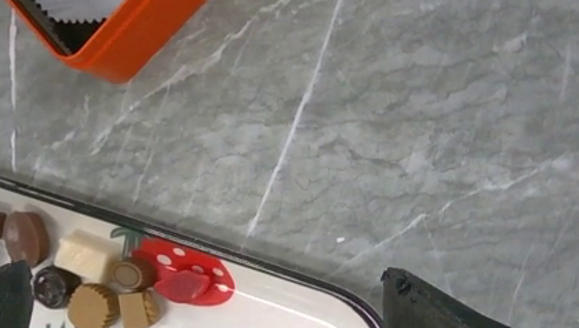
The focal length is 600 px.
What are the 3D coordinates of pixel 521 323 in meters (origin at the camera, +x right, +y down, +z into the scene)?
(0.120, 0.083, 0.320)

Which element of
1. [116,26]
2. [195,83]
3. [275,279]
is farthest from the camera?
[195,83]

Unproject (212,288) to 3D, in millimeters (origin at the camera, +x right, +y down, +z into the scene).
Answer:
(-45, 73, 343)

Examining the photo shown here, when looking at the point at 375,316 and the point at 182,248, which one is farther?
the point at 182,248

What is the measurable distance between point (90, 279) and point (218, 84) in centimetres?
13.9

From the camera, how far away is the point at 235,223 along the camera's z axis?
34.8cm

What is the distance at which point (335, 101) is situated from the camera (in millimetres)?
342

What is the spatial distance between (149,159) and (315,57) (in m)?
0.115

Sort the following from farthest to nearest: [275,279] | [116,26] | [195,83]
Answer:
[195,83]
[275,279]
[116,26]

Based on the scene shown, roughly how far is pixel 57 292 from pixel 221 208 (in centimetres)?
11.5

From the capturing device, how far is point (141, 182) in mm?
359

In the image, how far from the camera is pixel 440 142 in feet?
1.088

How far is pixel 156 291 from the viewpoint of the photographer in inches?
13.70

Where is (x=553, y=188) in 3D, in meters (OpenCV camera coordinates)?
(0.134, 0.013, 0.321)

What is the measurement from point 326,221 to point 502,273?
0.096 meters

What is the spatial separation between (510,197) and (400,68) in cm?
9.0

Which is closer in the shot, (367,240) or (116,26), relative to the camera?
(116,26)

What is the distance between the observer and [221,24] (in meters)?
0.355

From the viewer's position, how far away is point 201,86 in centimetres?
35.6

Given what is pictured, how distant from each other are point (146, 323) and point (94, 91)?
0.147 m

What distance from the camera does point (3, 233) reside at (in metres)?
0.360

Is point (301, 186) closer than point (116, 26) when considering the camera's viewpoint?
No

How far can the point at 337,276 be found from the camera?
33.7 cm
